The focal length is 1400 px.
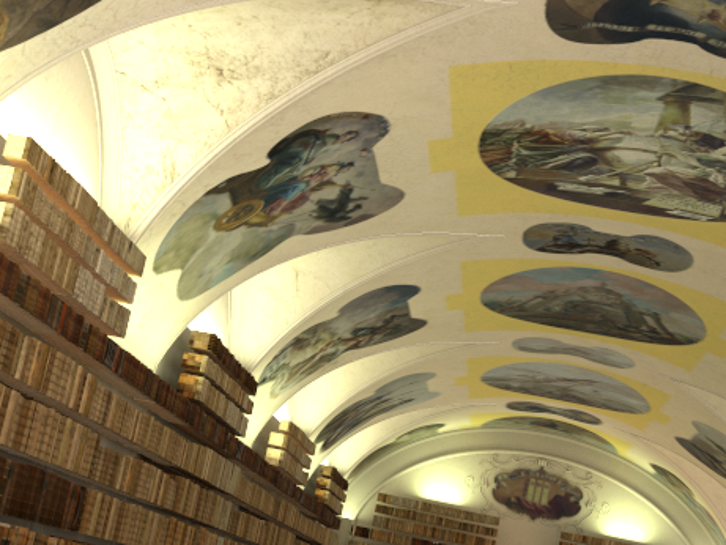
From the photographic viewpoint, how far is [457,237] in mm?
20667

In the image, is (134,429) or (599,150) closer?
(134,429)

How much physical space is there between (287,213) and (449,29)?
4.58m

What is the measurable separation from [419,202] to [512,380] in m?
14.3

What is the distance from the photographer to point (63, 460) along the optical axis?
43.4ft

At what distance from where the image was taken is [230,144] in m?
14.7

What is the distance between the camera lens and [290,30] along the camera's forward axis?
13541 mm

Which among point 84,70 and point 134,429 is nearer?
point 84,70

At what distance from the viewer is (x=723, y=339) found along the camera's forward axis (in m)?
23.4

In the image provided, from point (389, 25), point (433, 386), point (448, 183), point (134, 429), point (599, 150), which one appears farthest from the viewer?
point (433, 386)

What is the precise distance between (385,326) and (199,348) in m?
7.03

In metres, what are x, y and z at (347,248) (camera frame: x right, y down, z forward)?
(-0.25, -0.37, 21.18)

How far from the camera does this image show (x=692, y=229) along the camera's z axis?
1891 cm

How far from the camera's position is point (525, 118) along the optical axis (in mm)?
15978

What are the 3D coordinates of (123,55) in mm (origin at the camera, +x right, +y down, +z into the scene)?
(-2412, -2180, 13986)

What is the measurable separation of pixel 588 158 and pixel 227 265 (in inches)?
184

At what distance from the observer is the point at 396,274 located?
72.4 ft

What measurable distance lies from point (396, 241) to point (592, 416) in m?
15.7

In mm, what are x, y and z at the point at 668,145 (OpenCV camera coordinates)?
(3454, -1434, 16264)

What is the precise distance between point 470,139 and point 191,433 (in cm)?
598

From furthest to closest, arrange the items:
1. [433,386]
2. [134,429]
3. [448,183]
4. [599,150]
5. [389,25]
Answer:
[433,386] → [448,183] → [599,150] → [134,429] → [389,25]

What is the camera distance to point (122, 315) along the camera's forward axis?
14347 mm

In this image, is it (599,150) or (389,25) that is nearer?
(389,25)
